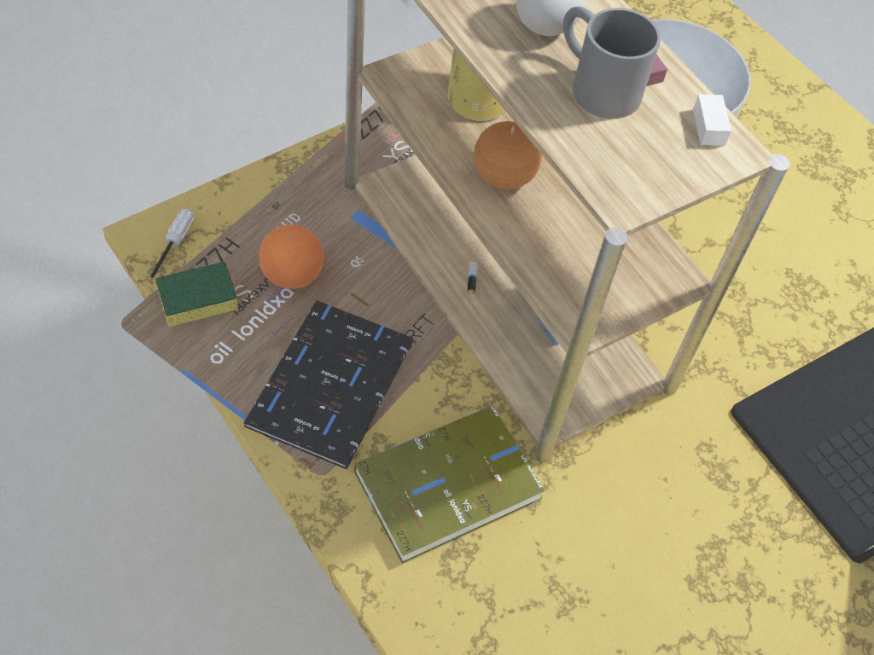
1. Estimate the book located at x=329, y=384's real width, not how big it looks in the image. Answer in centimeters. Tell me briefly.
13.4 centimetres, roughly.
